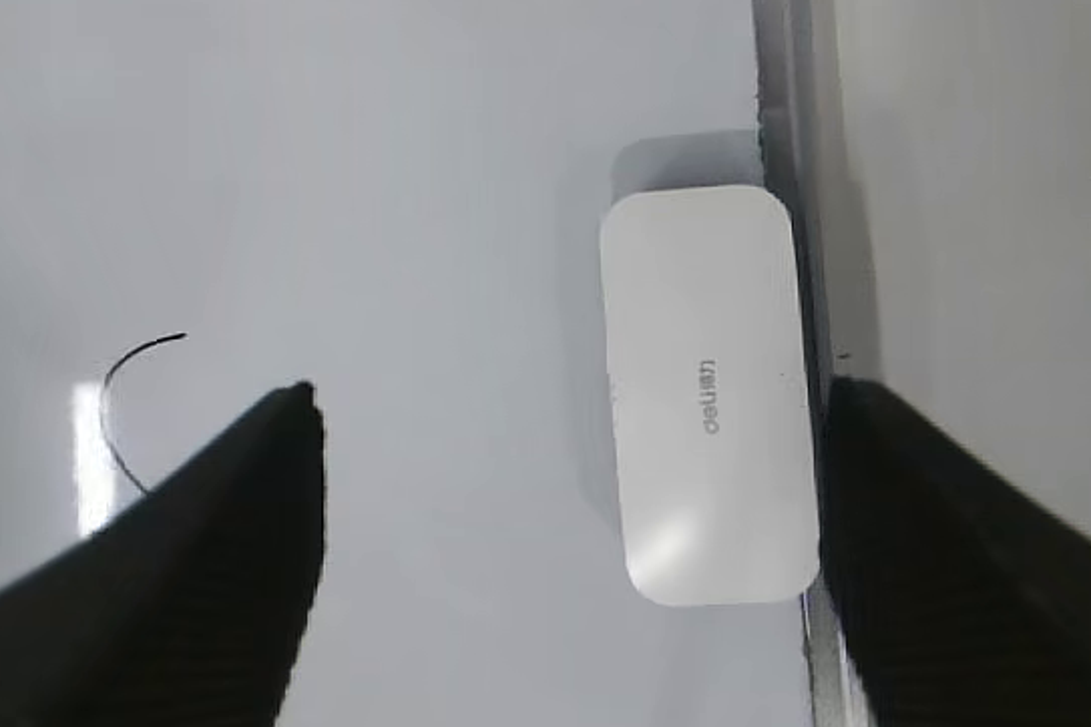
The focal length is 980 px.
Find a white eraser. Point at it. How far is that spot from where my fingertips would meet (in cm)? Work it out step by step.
Where the fingertips would meet: at (569, 447), depth ≈ 12.1 cm
White eraser: at (706, 366), depth ≈ 31.3 cm
Ahead = object depth − fingertip depth = 31.3 − 12.1 = 19.2 cm
Right of the fingertips ≈ 4.2 cm
Down from the fingertips ≈ 1.5 cm
Total distance = √(ahead² + right² + down²) = √(19.2² + 4.2² + 1.5²) = 19.7 cm
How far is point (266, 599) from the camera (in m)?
0.099
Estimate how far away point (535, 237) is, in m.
0.347
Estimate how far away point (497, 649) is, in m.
0.346
